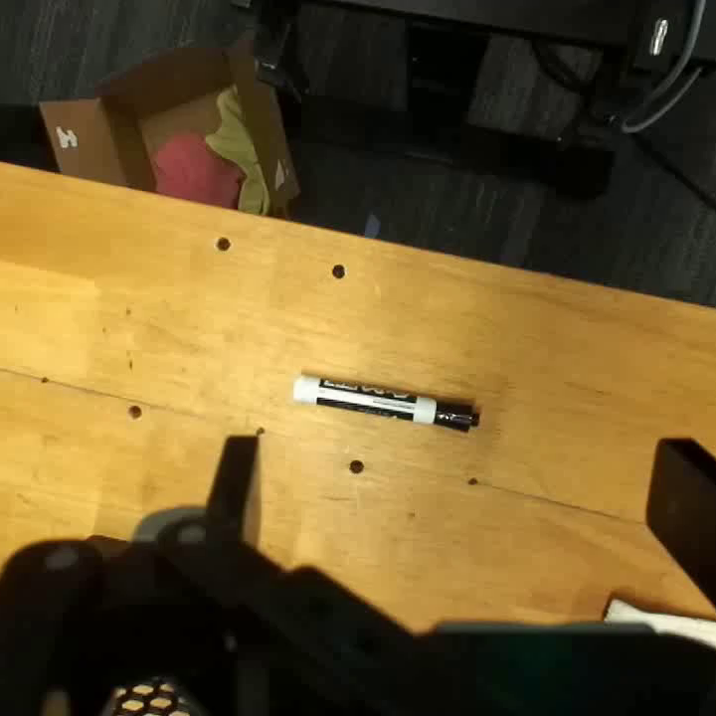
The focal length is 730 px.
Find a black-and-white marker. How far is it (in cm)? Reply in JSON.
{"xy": [378, 399], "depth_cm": 47.0}
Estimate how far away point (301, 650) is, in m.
0.083
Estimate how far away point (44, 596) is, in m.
0.099
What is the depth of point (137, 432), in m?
0.512
